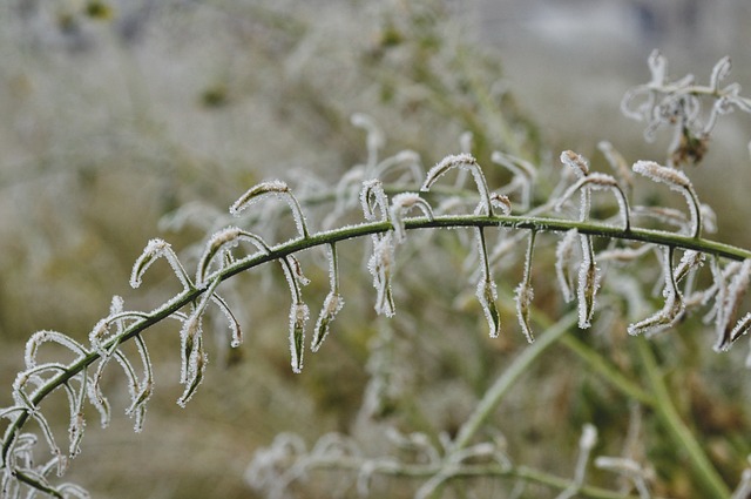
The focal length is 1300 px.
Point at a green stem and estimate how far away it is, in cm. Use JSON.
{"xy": [511, 379], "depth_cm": 35.6}
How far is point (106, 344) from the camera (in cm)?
20.6
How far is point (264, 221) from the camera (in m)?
0.336
